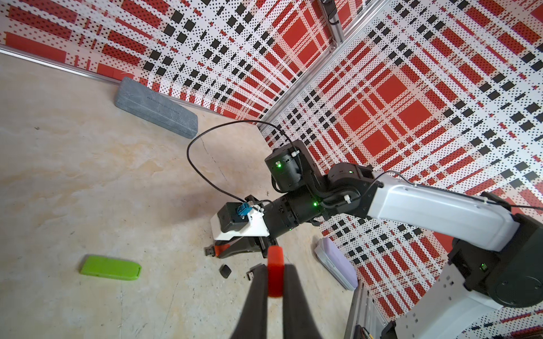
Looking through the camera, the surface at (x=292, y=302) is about 69mm away.
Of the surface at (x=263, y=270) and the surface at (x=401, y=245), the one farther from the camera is the surface at (x=401, y=245).
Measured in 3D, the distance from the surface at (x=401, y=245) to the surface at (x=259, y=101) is 736mm.
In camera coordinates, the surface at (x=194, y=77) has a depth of 560mm.
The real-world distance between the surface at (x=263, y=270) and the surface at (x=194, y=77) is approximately 598mm.
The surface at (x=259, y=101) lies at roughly 799mm from the camera.
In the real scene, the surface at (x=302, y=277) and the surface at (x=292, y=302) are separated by 481mm, point to point.
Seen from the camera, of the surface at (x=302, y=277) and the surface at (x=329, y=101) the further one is the surface at (x=329, y=101).
